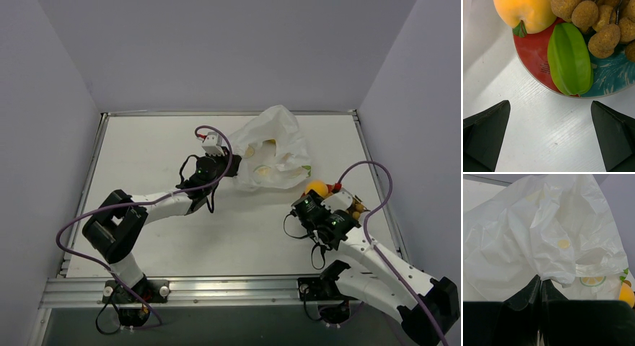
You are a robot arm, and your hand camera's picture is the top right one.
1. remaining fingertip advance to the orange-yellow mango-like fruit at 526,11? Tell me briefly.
Still 0.065 m.
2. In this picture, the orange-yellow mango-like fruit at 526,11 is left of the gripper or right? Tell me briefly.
Left.
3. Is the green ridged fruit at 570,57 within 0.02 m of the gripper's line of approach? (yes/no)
No.
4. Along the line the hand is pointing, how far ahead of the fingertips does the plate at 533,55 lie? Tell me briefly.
Something like 0.085 m.
